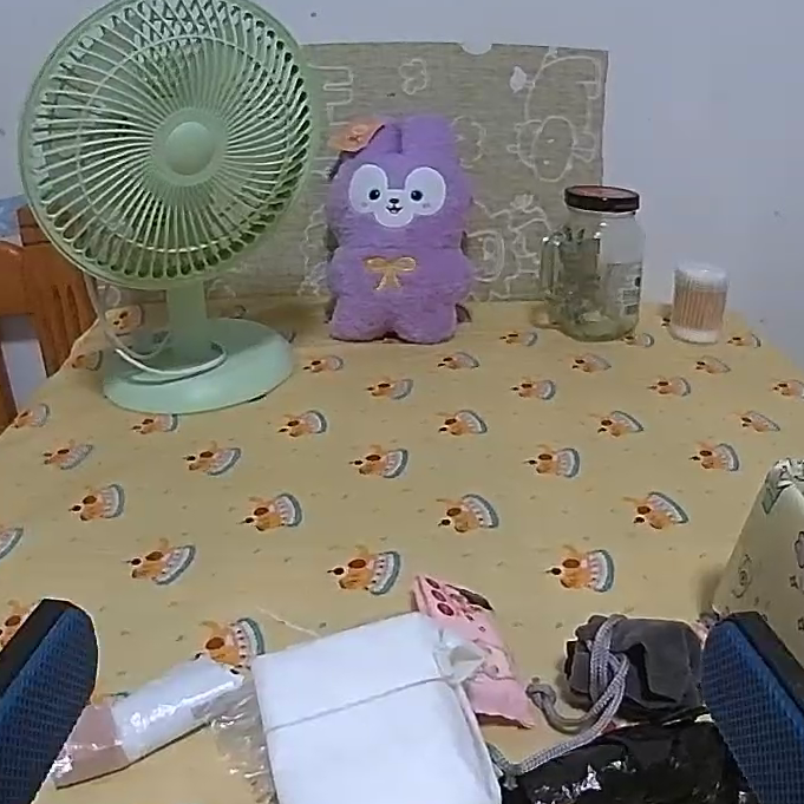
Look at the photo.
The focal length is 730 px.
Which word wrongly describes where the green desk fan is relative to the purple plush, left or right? right
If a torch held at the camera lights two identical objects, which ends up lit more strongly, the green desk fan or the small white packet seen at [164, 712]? the small white packet
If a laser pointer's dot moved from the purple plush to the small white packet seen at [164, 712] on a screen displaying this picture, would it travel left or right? left
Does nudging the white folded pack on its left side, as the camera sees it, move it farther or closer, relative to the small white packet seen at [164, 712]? farther
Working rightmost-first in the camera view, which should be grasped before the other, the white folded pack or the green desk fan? the white folded pack
